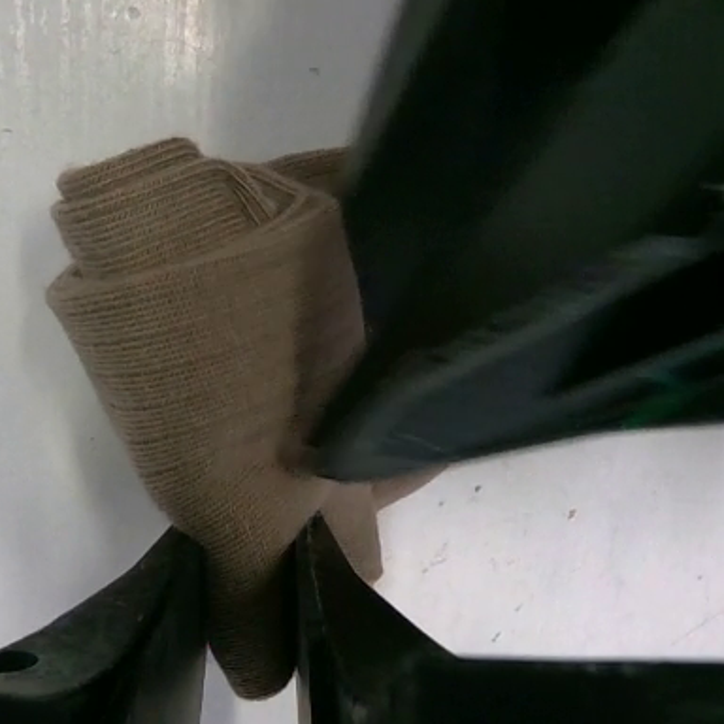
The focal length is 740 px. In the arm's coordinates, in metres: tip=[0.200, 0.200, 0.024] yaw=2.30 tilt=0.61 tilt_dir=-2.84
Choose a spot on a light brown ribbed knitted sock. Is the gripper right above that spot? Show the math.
Light brown ribbed knitted sock: pixel (208, 304)
Going straight down, the gripper lands at: (252, 525)
Offset right in the image: about -0.012 m
Offset up in the image: about 0.048 m
Image right, in the arm's axes = (cos(yaw), sin(yaw)) = (cos(2.30), sin(2.30)) = (-0.666, 0.746)
Image up, in the arm's axes = (-sin(yaw), cos(yaw)) = (-0.746, -0.666)
Move = offset right * image right + offset up * image up = -0.012 * (-0.666, 0.746) + 0.048 * (-0.746, -0.666) = (-0.028, -0.041) m
New position = tip + move = (0.200, 0.200) + (-0.028, -0.041) = (0.172, 0.159) m
Distance to move = sqrt((-0.028)^2 + (-0.041)^2) = 0.050 m
Lined up (within 0.02 m)? 0.050 >= 0.02, so no
